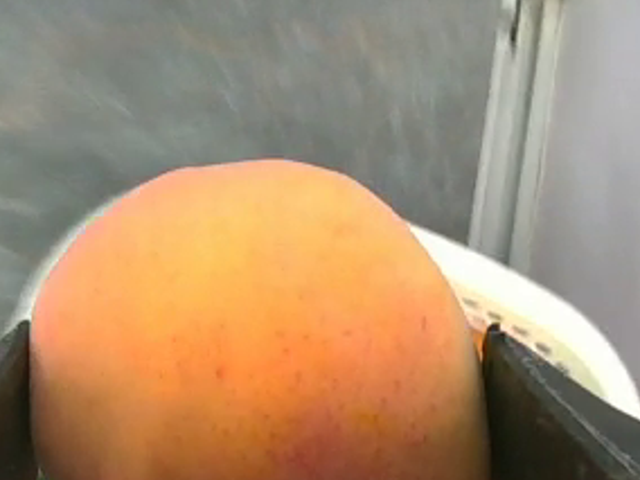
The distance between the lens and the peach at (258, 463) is 110 mm.
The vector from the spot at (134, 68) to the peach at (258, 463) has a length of 330 mm.
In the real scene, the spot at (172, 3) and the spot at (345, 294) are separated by 332 mm, point to point.
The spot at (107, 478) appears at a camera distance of 113 mm.
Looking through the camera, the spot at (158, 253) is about 119 mm away.
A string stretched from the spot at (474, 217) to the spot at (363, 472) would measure 339 mm.
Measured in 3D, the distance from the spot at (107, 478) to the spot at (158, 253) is 30 mm.
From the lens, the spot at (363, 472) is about 113 mm away.
